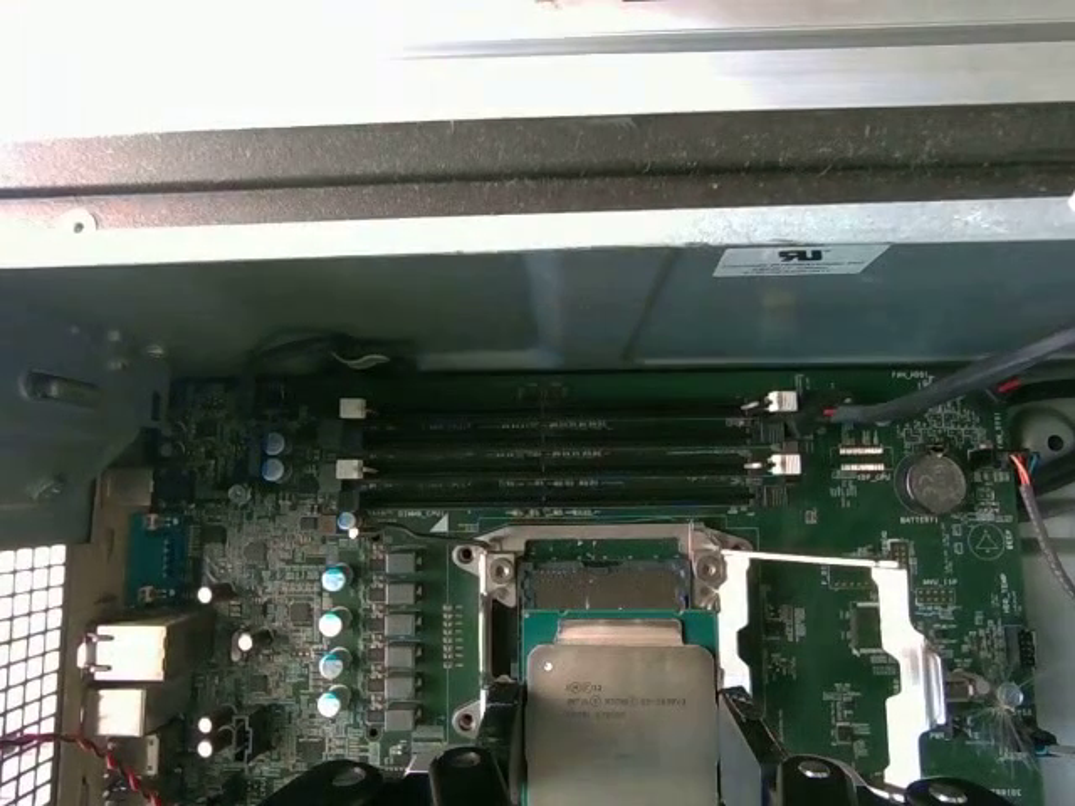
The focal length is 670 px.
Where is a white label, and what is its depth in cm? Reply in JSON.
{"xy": [770, 261], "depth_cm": 13.0}
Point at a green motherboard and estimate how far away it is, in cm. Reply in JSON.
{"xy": [375, 477], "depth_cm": 23.1}
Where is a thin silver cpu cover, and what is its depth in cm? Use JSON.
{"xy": [622, 717], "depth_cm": 14.5}
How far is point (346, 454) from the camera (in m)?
0.220
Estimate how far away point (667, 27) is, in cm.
27.1
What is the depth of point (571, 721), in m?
0.147
